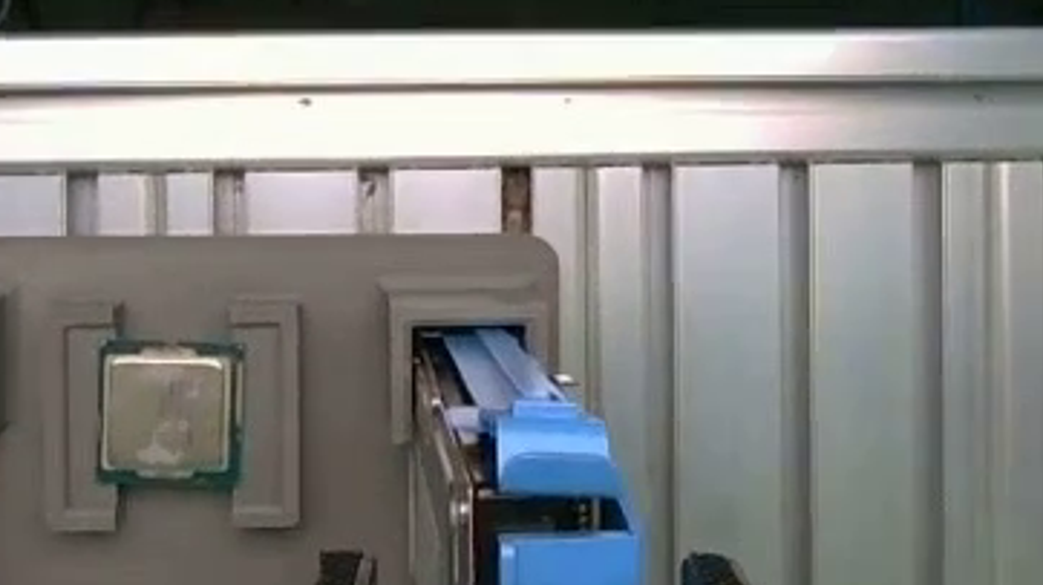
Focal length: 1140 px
| the processor chip width, estimated | 3.4cm |
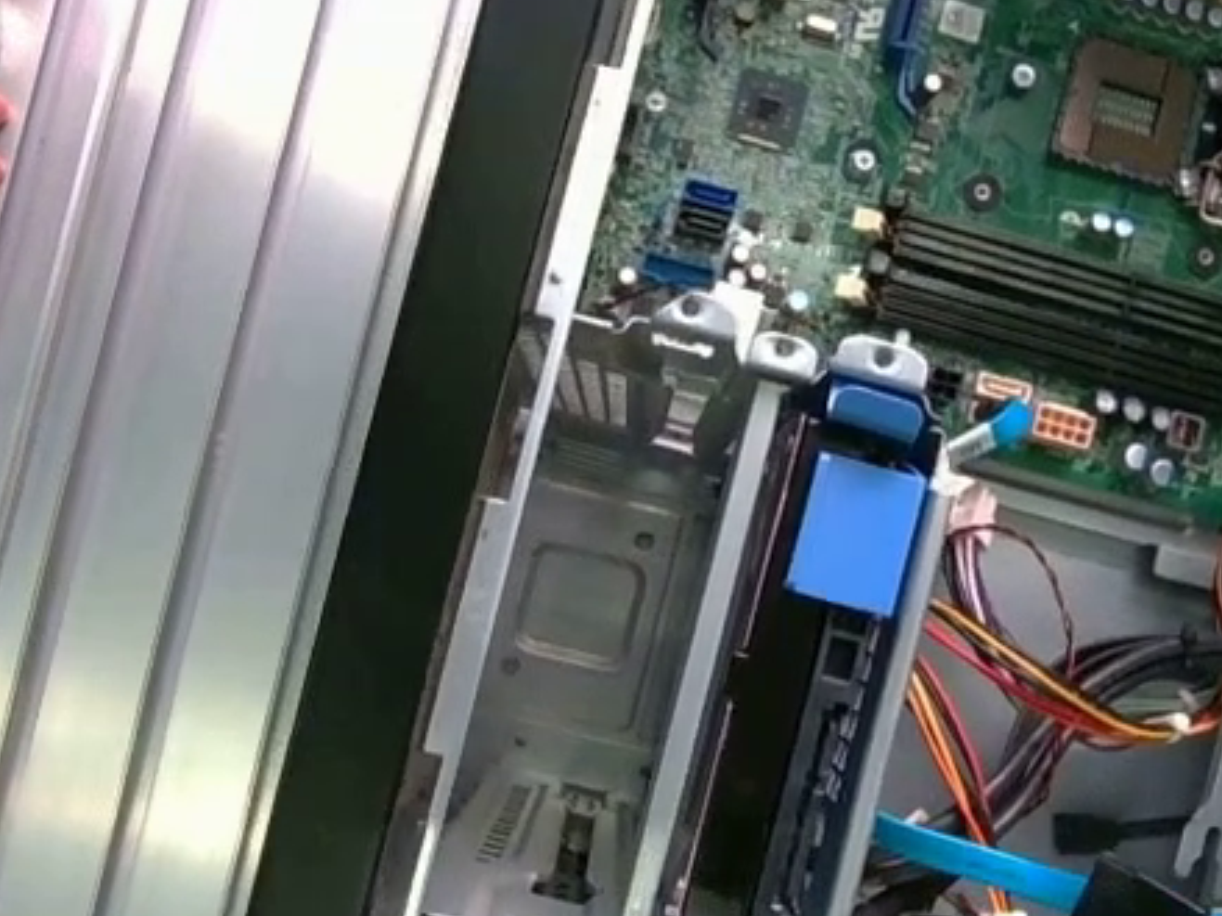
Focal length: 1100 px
| the small chip at pixel 769,104 width, estimated | 2.2cm |
